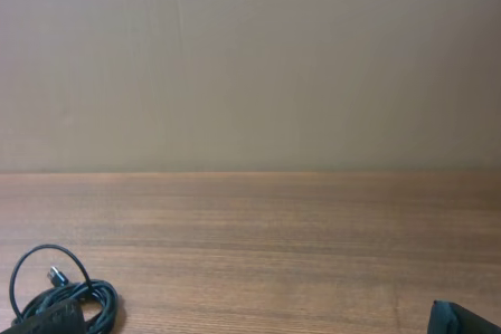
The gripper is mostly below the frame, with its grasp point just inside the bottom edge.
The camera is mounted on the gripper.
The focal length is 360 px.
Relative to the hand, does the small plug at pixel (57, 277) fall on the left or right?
left
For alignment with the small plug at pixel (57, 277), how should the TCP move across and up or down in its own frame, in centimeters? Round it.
left by 22 centimeters; down by 18 centimeters
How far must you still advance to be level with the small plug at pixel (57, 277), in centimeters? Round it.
approx. 24 centimeters
